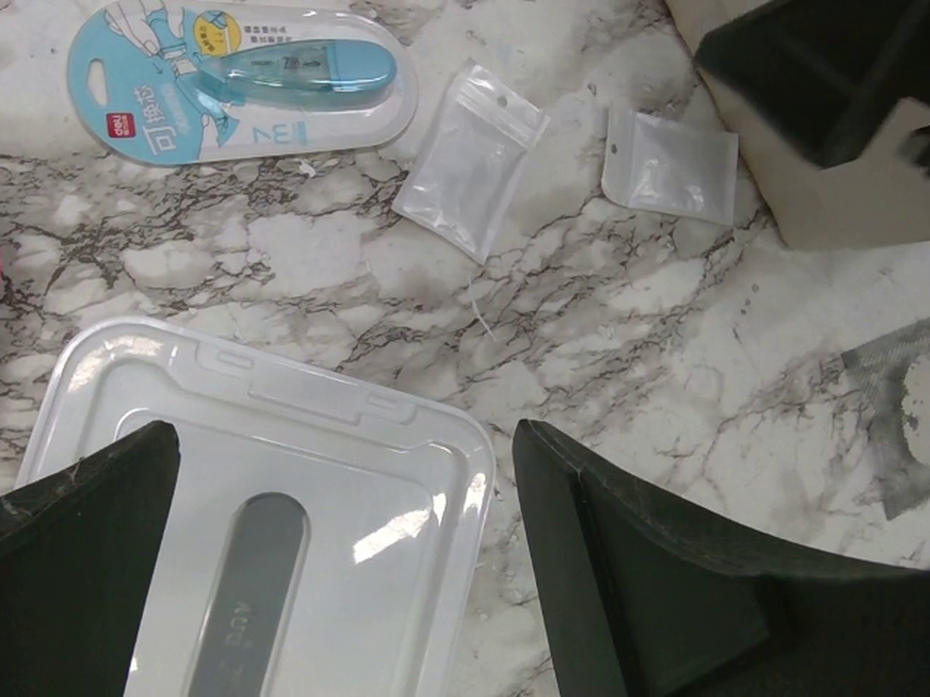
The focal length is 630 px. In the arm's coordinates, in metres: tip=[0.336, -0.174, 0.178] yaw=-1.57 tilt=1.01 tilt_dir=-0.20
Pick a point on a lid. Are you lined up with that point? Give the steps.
Lid: at (307, 598)
Where the gripper would land, going straight down: (261, 431)
Gap right in the image: about 0.023 m
Gap up in the image: about -0.077 m
Image right, in the arm's axes = (cos(yaw), sin(yaw)) = (cos(-1.57), sin(-1.57)) = (0.001, -1.000)
Image up, in the arm's axes = (-sin(yaw), cos(yaw)) = (1.000, 0.001)
Move = gap right * image right + gap up * image up = 0.023 * (0.001, -1.000) + (-0.077) * (1.000, 0.001) = (-0.077, -0.023) m
New position = tip + move = (0.336, -0.174) + (-0.077, -0.023) = (0.259, -0.197) m
Length of the move = sqrt((-0.077)^2 + (-0.023)^2) = 0.080 m
Lined up (within 0.02 m)? 0.080 >= 0.02, so no
